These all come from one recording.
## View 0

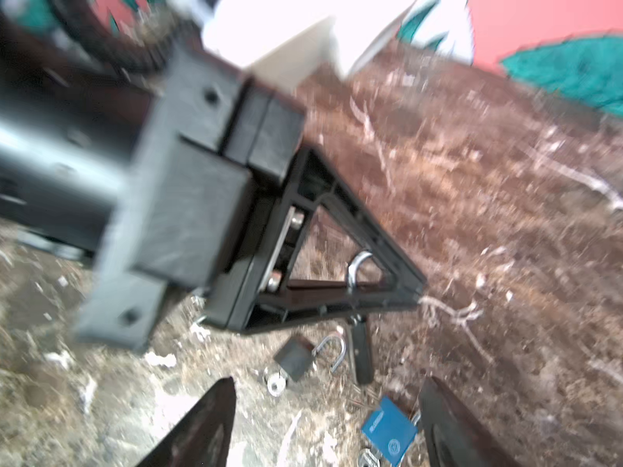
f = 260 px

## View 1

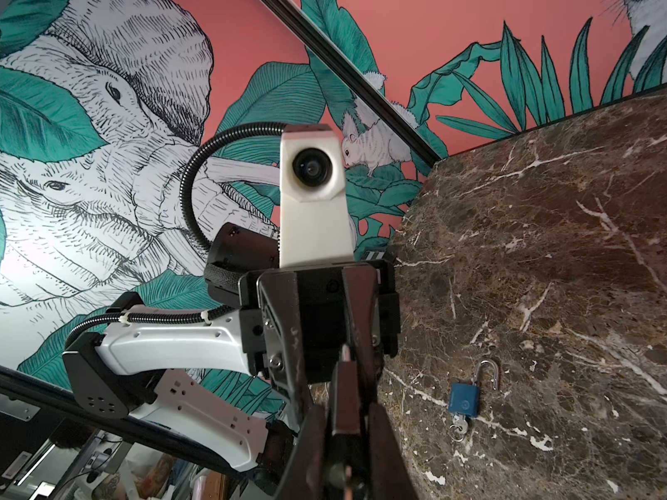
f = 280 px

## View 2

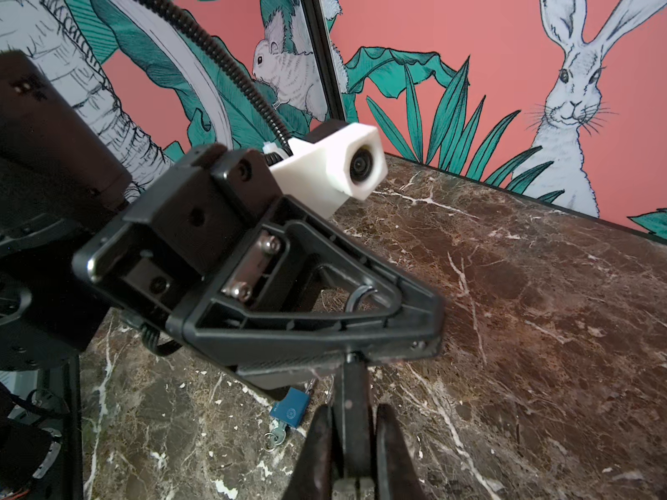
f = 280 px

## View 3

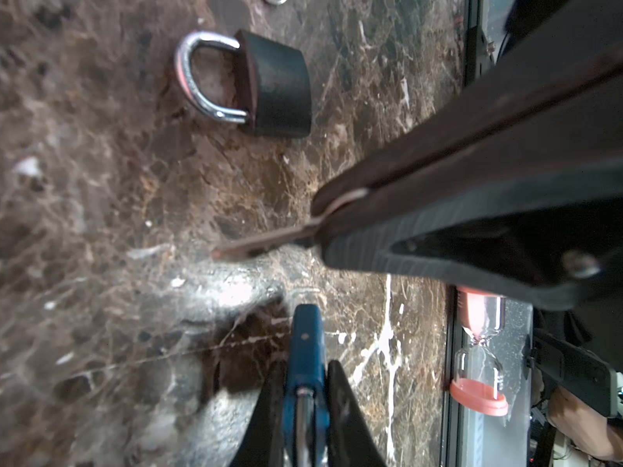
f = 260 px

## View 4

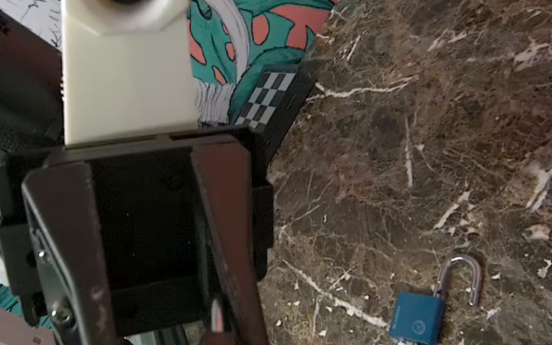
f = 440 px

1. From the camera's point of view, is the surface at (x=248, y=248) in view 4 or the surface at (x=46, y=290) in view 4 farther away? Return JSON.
{"result": "surface at (x=46, y=290) in view 4"}
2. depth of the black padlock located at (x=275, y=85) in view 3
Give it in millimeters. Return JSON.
{"result_mm": 93}
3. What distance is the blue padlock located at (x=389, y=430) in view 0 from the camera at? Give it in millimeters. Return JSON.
{"result_mm": 213}
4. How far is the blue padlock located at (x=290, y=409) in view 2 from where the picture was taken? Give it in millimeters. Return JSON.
{"result_mm": 319}
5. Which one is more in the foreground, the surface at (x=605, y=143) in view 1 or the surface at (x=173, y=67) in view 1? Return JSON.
{"result": "surface at (x=605, y=143) in view 1"}
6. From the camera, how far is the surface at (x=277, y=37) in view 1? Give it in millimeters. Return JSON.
{"result_mm": 742}
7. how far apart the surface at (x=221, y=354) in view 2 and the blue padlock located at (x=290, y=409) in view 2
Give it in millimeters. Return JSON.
{"result_mm": 264}
